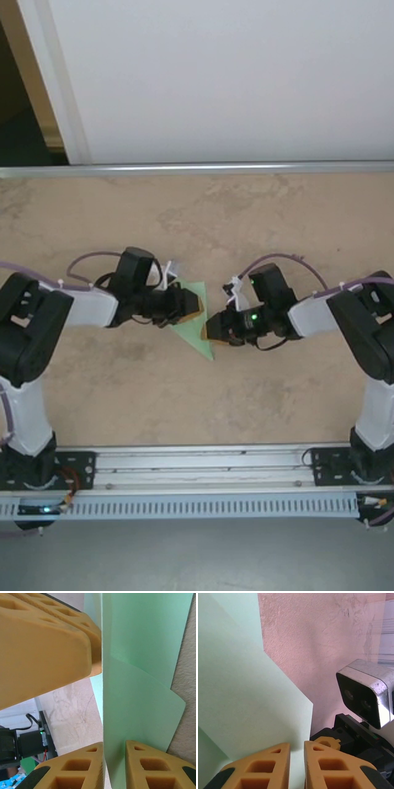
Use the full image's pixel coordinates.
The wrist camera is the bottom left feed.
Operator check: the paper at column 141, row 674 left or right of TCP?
right
